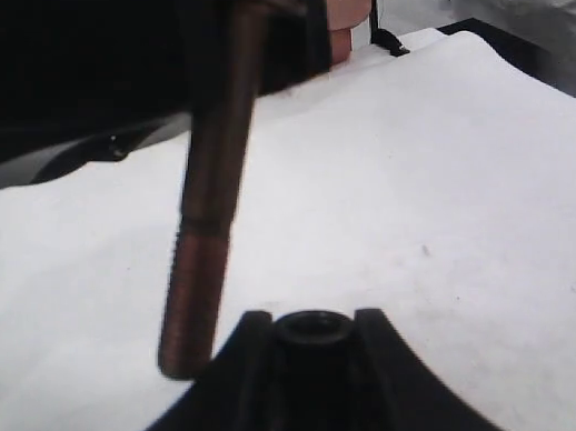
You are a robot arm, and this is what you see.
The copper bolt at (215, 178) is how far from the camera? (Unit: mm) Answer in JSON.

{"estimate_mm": 85}

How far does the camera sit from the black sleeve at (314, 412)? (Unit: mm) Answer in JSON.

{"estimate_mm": 105}

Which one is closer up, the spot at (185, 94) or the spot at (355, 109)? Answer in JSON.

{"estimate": "spot at (185, 94)"}

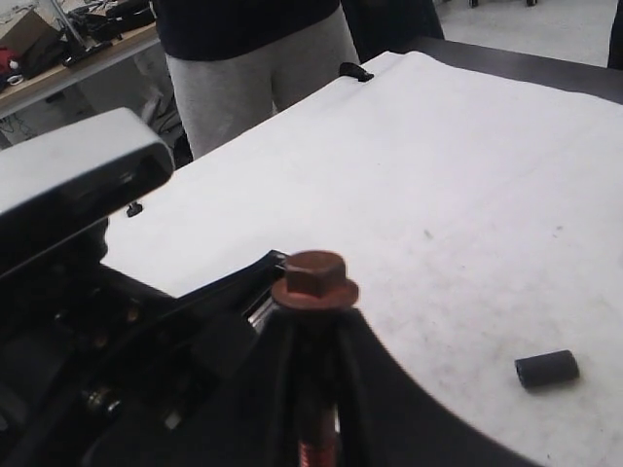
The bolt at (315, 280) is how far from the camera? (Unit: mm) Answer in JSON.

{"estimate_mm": 110}

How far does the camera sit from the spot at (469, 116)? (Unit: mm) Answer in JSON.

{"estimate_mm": 579}

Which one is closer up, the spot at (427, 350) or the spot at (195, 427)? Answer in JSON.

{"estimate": "spot at (195, 427)"}

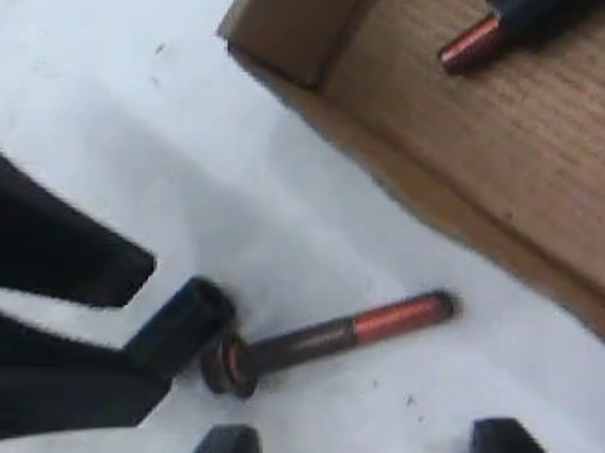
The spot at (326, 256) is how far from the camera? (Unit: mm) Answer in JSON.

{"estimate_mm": 270}

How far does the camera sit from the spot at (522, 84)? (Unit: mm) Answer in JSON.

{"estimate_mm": 248}

